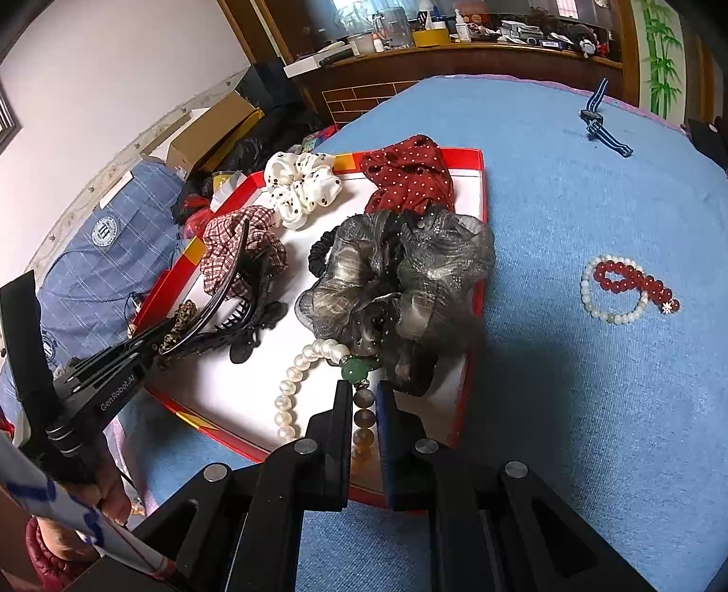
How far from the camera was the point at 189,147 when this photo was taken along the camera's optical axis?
760 millimetres

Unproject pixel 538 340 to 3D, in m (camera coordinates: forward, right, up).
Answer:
(0.139, 0.096, -0.023)

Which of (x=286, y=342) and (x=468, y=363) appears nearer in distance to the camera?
(x=468, y=363)

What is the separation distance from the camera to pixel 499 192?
0.224m

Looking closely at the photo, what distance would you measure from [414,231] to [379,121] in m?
0.380

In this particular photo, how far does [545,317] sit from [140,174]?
137.6 cm

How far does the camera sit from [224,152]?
87.9cm

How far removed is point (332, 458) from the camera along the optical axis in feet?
0.240

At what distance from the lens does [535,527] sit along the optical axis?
0.040 metres

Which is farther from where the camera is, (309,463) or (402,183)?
(402,183)

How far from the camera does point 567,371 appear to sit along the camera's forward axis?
12.3 cm

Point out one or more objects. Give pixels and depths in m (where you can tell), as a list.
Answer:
- grey organza scrunchie [403,280]: 0.114 m
- pearl bracelet [298,375]

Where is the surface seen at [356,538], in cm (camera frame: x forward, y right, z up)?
(10.3, -0.3, -11.4)

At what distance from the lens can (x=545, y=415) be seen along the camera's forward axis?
0.375ft

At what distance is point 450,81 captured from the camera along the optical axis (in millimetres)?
501

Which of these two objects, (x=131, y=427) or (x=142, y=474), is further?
(x=131, y=427)

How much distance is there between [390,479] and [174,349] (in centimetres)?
15.8

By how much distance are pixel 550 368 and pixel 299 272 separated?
0.592ft
